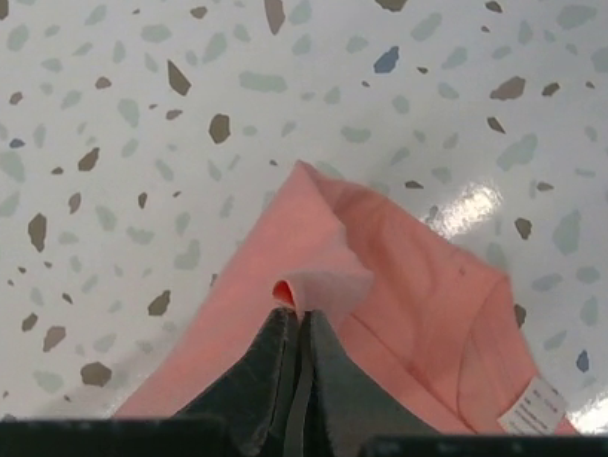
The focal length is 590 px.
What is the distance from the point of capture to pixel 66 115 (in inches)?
15.48

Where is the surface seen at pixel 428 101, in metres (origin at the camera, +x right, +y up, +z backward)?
(0.073, 0.074, -0.346)

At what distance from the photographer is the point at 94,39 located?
0.396 m

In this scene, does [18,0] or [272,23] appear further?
[18,0]

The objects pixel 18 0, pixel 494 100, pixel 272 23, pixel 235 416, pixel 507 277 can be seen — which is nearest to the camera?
pixel 235 416

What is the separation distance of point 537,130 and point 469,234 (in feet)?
0.231

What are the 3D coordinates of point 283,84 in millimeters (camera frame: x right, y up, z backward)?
(-13, 89, -366)

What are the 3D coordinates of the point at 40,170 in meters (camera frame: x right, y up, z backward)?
(-0.176, 0.039, -0.392)

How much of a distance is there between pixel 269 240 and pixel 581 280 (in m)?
0.173

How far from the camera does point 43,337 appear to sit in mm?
376

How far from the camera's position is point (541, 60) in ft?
1.105

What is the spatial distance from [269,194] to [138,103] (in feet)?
0.356

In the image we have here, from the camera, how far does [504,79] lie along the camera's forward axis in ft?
1.114

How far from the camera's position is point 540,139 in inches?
13.04

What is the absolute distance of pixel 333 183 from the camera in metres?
0.339

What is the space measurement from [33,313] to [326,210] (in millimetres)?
219

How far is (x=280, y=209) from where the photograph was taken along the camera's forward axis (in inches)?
11.61

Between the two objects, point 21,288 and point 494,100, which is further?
point 21,288

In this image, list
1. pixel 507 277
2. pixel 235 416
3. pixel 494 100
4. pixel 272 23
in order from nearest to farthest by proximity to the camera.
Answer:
pixel 235 416 → pixel 507 277 → pixel 494 100 → pixel 272 23

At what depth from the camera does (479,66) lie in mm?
343

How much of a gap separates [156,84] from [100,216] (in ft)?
0.306

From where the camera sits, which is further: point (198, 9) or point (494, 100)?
point (198, 9)

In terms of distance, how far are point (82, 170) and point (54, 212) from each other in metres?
0.033
